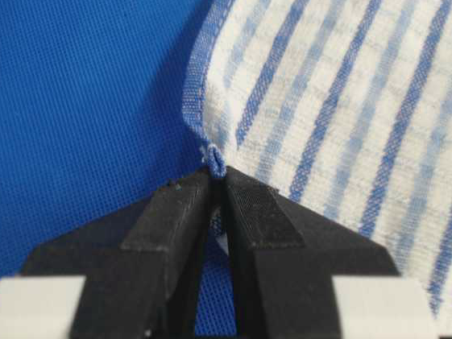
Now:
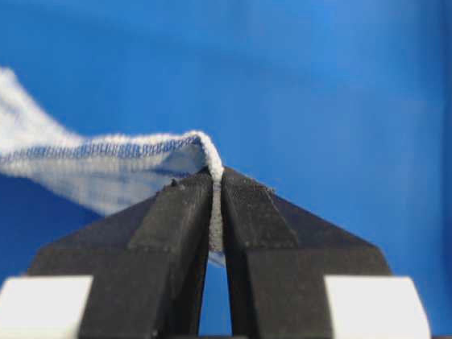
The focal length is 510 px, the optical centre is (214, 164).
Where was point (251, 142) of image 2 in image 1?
out of view
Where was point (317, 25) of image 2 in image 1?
out of view
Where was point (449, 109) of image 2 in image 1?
out of view
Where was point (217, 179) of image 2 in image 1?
moved
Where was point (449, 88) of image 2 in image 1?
out of view
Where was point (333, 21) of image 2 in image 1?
out of view
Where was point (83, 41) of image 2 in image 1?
out of view
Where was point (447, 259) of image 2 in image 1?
out of view
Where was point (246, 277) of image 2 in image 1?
on the gripper
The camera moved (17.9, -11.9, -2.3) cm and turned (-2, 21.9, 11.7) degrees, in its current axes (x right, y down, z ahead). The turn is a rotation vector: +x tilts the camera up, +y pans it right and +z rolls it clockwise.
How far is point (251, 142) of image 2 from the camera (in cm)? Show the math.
Match in image 1: out of view, so can't triangulate
Depth by eye ≈ 32.4 cm
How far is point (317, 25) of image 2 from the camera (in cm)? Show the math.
Match in image 1: out of view, so can't triangulate
Depth by eye ≈ 36.9 cm
